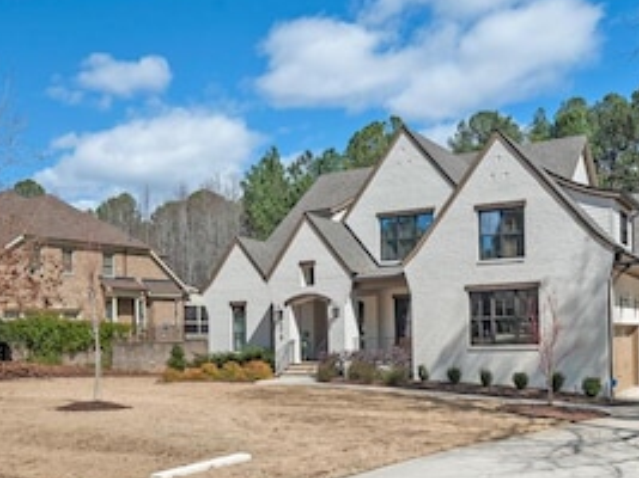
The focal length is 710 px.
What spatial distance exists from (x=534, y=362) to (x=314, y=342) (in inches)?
390

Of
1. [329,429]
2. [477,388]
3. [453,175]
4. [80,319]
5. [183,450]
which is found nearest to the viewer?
[183,450]

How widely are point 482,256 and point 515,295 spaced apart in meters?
1.58

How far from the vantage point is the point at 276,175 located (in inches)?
2144

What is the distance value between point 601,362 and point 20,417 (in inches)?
551

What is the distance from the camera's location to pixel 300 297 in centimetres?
2578

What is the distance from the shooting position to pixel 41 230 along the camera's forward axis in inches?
1465

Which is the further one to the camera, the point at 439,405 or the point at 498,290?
the point at 498,290

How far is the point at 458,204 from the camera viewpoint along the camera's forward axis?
22.0 metres

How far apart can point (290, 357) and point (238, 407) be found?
10.7 meters

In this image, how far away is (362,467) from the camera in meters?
8.81

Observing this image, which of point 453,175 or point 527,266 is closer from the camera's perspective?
point 527,266

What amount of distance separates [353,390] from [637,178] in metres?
28.7

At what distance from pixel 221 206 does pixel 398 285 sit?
173 feet

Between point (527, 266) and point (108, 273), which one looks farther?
point (108, 273)

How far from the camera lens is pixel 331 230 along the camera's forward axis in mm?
26586

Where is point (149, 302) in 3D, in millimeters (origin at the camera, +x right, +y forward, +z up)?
(-9064, 40393, -3667)

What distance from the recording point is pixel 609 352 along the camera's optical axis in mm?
18268

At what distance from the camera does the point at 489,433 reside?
11.7m

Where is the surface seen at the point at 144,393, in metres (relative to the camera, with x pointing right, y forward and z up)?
(-4.49, 19.04, -4.12)

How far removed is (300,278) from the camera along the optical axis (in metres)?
26.3

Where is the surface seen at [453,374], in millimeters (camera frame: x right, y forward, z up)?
(4099, 20908, -4130)

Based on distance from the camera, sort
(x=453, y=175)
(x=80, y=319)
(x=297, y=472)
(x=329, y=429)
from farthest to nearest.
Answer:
(x=80, y=319) > (x=453, y=175) > (x=329, y=429) > (x=297, y=472)
